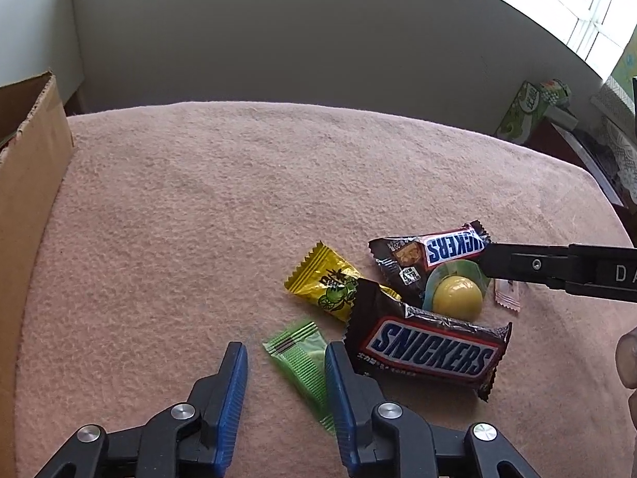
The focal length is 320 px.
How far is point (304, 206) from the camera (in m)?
0.175
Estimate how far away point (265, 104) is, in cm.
23.0
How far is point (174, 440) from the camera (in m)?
0.067
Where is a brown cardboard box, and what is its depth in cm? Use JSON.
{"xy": [31, 180], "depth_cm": 12.1}
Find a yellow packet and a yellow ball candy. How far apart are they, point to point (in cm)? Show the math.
Yellow packet: at (324, 276), depth: about 14.3 cm
Yellow ball candy: at (457, 297), depth: about 13.5 cm
Difference in the image plane: about 6.4 cm
Depth difference = 14.3 - 13.5 = 0.8 cm
Straight-line distance = sqrt(difference in the image plane^2 + depth difference^2) = sqrt(6.4^2 + 0.8^2) = 6.4 cm
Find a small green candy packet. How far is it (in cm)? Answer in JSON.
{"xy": [299, 349], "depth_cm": 12.7}
